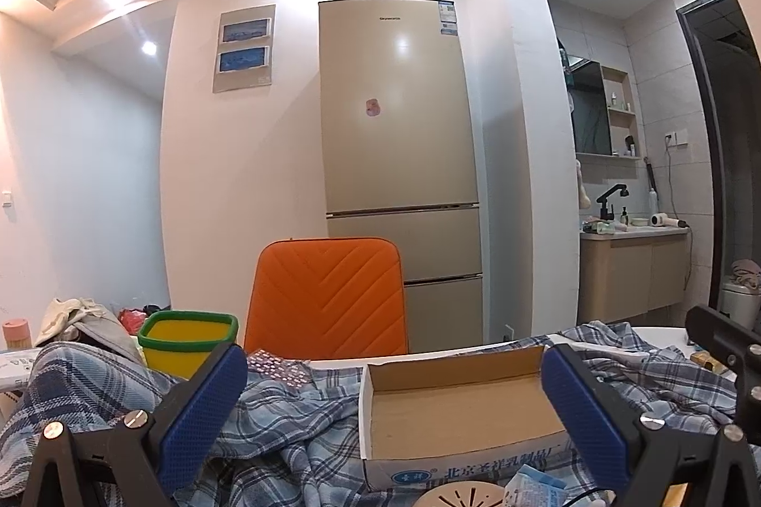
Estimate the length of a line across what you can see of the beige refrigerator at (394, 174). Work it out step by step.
Real span ≈ 51.1 cm
Edge pixels: (325, 179), (475, 169)
Span in the image = √((475 − 325)² + (179 − 169)²) = 150 px
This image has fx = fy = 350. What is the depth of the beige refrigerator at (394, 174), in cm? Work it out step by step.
Distance from the camera = focal length × real span / span in the image = 350 × 51.1 / 150 = 119.2 cm
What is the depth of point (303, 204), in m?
1.61
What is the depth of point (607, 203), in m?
1.72
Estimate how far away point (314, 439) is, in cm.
30.4
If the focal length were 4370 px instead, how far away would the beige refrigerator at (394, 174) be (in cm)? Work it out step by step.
Distance from the camera = focal length × real span / span in the image = 4370 × 51.1 / 150 = 1488.7 cm
